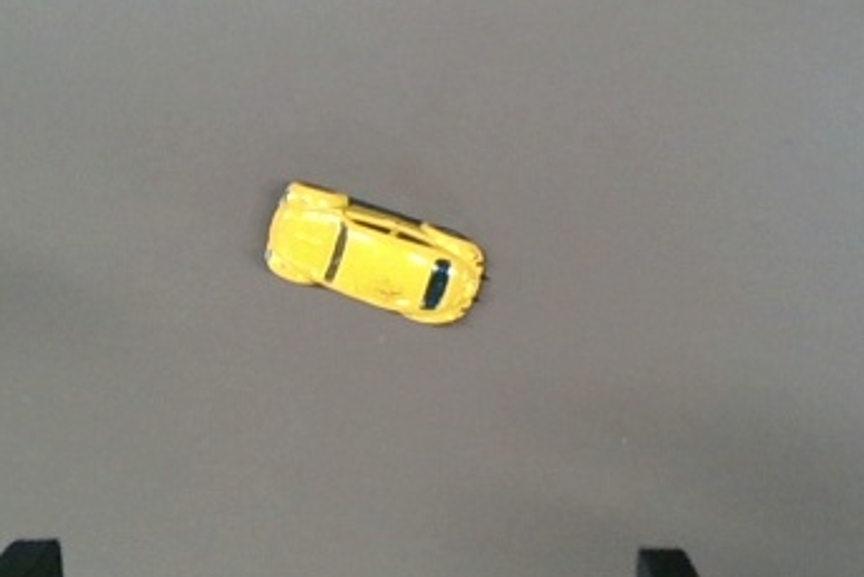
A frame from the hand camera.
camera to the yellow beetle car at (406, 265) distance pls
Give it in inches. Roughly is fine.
18 inches
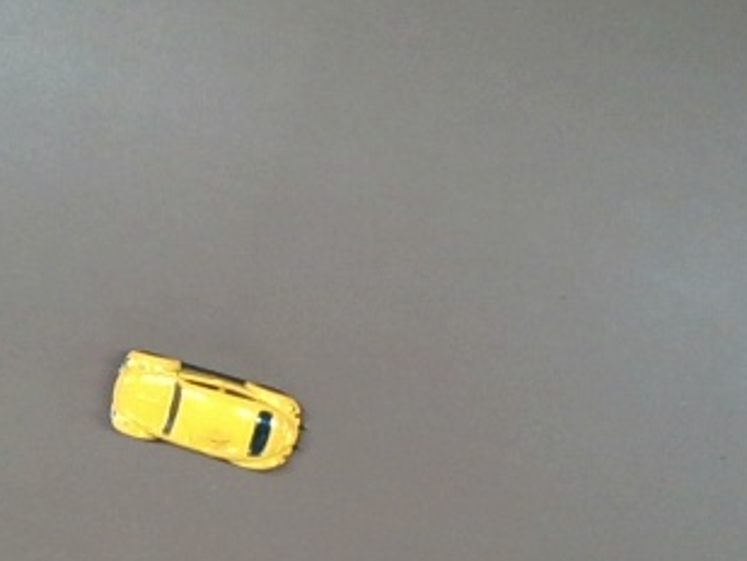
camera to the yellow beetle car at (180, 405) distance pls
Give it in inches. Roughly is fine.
20 inches
